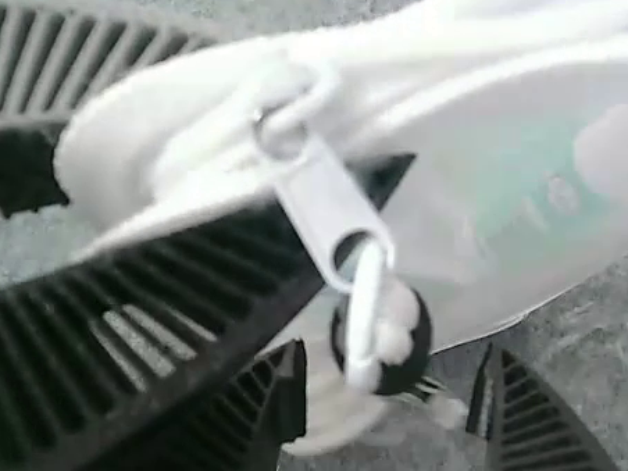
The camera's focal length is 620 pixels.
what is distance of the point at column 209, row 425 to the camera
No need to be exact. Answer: about 11 centimetres
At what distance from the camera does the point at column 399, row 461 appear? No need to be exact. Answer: about 25 centimetres
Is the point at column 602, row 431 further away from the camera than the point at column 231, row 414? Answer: yes
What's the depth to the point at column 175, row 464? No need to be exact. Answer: about 10 centimetres
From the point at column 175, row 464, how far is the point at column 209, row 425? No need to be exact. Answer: about 1 centimetre
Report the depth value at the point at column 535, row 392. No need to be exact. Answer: about 11 centimetres
